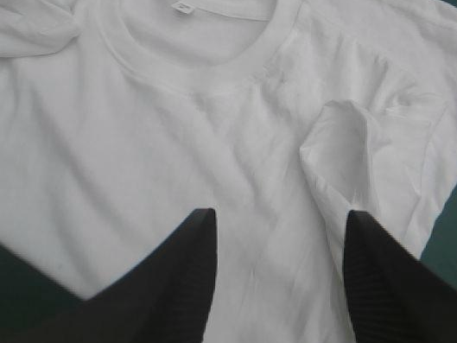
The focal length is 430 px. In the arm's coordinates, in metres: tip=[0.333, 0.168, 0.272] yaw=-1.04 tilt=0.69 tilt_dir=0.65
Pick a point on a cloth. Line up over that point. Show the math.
Cloth: at (155, 157)
Spot straight below the gripper: (298, 258)
Gap right in the image: about -0.107 m
Gap up in the image: about 0.071 m
Image right, in the arm's axes = (cos(yaw), sin(yaw)) = (cos(-1.04), sin(-1.04)) = (0.506, -0.862)
Image up, in the arm's axes = (-sin(yaw), cos(yaw)) = (0.862, 0.506)
Move = gap right * image right + gap up * image up = -0.107 * (0.506, -0.862) + 0.071 * (0.862, 0.506) = (0.007, 0.128) m
Target = tip + move = (0.333, 0.168) + (0.007, 0.128) = (0.340, 0.296) m
Length of the move = sqrt(0.007^2 + 0.128^2) = 0.128 m
Lined up before the move (within 0.02 m)? 0.128 >= 0.02, so no
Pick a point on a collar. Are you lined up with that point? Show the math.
Collar: at (199, 56)
Spot straight below the gripper: (298, 258)
Gap right in the image: about -0.080 m
Gap up in the image: about 0.152 m
Image right, in the arm's axes = (cos(yaw), sin(yaw)) = (cos(-1.04), sin(-1.04)) = (0.506, -0.862)
Image up, in the arm's axes = (-sin(yaw), cos(yaw)) = (0.862, 0.506)
Move = gap right * image right + gap up * image up = -0.080 * (0.506, -0.862) + 0.152 * (0.862, 0.506) = (0.091, 0.146) m
Target = tip + move = (0.333, 0.168) + (0.091, 0.146) = (0.424, 0.314) m
Length of the move = sqrt(0.091^2 + 0.146^2) = 0.172 m
Lined up (within 0.02 m)? 0.172 >= 0.02, so no
